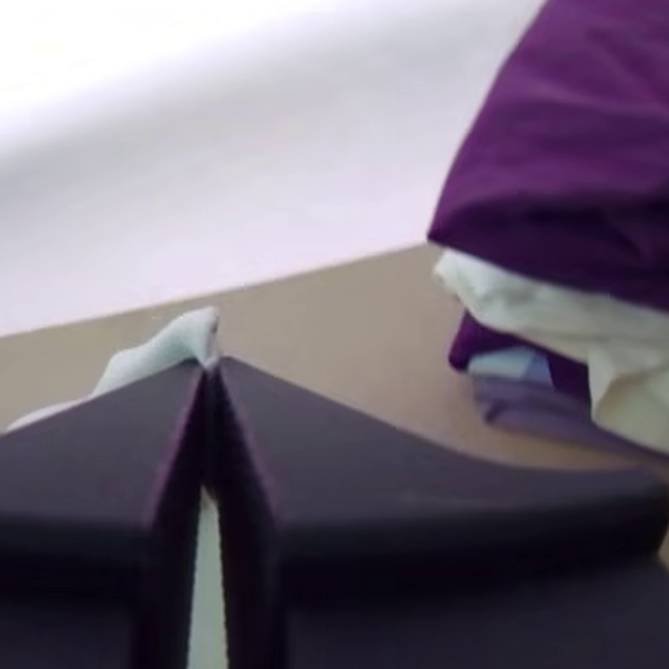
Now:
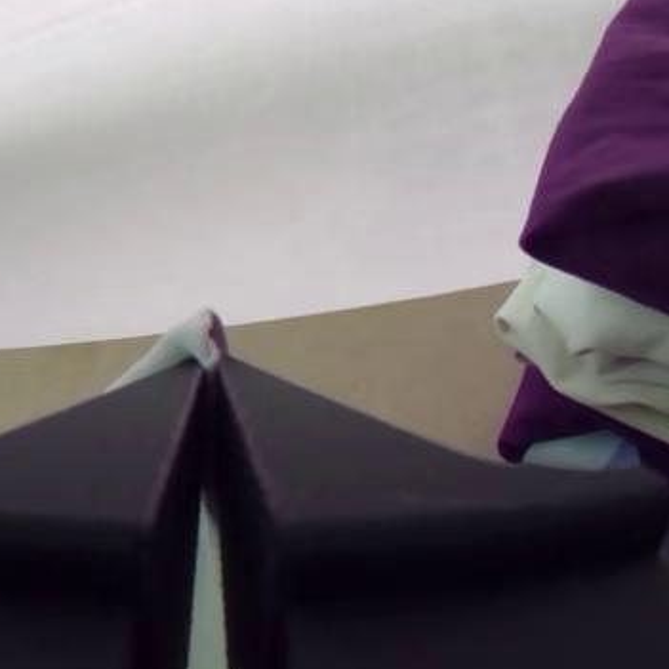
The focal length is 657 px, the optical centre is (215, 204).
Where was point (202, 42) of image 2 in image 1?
[201, 63]
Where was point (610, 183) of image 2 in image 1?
[478, 202]
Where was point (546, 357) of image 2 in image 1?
[467, 298]
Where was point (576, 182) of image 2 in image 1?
[457, 199]
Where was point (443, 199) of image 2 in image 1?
[406, 166]
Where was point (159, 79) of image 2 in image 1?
[168, 94]
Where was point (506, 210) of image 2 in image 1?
hidden
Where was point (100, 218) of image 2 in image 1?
[130, 205]
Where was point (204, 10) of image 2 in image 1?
[200, 38]
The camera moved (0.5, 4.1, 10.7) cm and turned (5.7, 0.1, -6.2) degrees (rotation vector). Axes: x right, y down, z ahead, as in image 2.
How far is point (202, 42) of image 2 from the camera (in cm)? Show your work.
Same point in image 1: (201, 63)
Lens distortion: small
Corrected for the turn = (201, 63) rotated by (-5.7, -0.1, 6.2) degrees = (212, 129)
Parallax in y = 129 − 42 = 87 px
Pixels from centre = 129 − 204 = -75 px
Depth = (focal length × move down − pixels from centre × move ahead) / parallax = (657 × 4.1 − (-75) × 10.7) / 87 = (2693.7 − (-802.5)) / 87 = 3496.2 / 87 = 40.2 cm
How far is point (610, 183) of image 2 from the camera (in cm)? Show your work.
Same point in image 1: (478, 202)
Lens distortion: too large to triangulate
Estimated depth ≈ 14.7 cm
